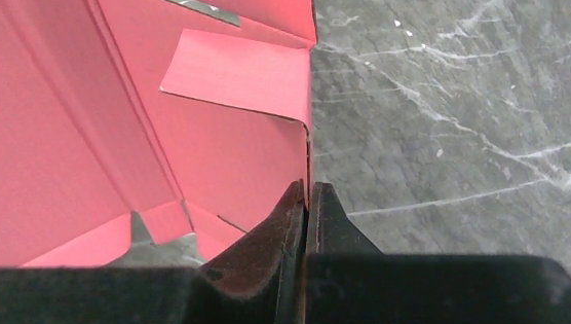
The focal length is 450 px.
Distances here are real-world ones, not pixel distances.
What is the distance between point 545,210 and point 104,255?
292mm

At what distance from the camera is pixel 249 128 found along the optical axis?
156 mm

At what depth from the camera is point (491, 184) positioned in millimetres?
305

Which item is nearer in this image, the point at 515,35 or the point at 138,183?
the point at 138,183

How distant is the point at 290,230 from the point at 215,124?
3.13 inches

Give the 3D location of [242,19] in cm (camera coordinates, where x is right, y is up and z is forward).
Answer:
(-1.3, 4.4, 13.7)

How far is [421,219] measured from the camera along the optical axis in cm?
29.9

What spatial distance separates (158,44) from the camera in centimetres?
16.2

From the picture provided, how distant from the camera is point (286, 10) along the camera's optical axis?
0.129 metres

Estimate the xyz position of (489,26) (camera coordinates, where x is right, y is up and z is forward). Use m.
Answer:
(0.147, 0.098, 0.302)

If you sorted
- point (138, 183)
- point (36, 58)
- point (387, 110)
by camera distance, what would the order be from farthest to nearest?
point (387, 110)
point (138, 183)
point (36, 58)

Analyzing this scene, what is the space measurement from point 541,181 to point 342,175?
0.151 m

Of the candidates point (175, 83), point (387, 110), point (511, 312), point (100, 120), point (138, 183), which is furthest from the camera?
point (387, 110)

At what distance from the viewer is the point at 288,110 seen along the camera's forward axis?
12.8cm

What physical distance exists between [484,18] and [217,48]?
0.239 metres

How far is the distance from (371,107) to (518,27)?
129 millimetres

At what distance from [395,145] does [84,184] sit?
18.6cm

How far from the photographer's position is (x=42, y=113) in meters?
0.183

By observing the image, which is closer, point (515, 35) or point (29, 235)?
point (29, 235)

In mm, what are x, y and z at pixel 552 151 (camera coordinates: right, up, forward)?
(197, 7, 311)

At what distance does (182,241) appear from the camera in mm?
281

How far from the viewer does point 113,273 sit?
0.119 ft

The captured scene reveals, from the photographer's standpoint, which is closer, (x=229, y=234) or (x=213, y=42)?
(x=213, y=42)
